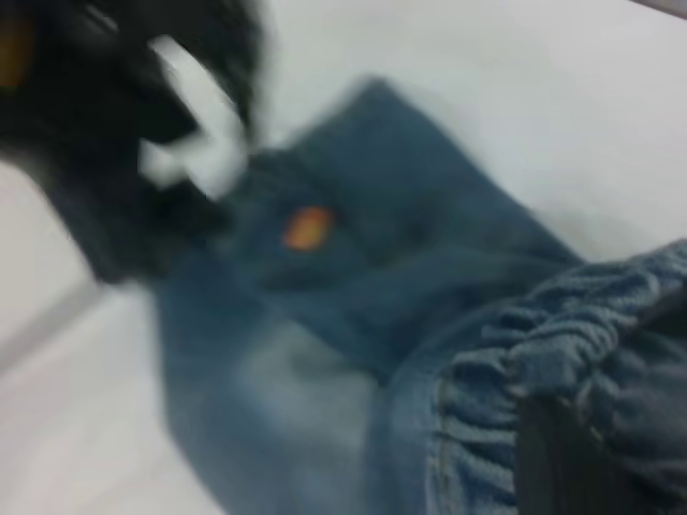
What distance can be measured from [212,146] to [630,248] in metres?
0.263

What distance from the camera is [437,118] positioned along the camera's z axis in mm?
378

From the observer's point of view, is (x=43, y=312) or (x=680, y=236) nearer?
(x=680, y=236)

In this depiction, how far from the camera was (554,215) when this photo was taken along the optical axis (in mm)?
334

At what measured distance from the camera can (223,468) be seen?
35.8cm

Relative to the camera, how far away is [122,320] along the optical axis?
423 mm

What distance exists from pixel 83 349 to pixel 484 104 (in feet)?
0.966

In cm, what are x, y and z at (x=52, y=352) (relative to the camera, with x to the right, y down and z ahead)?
(-19.0, 6.0, 43.9)

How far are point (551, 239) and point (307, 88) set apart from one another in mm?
184

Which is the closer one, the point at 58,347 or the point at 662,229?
the point at 662,229

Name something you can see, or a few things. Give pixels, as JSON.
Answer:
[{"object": "gathered waistband", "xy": [559, 354]}]

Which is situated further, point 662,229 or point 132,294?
point 132,294

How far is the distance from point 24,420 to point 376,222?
0.266 meters

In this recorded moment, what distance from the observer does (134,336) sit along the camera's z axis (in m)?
0.415

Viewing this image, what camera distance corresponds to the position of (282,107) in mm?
422

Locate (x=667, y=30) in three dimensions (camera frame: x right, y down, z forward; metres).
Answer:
(0.170, -0.120, 0.339)

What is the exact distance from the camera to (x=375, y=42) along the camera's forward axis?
40.9cm

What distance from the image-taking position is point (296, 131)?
41.1cm
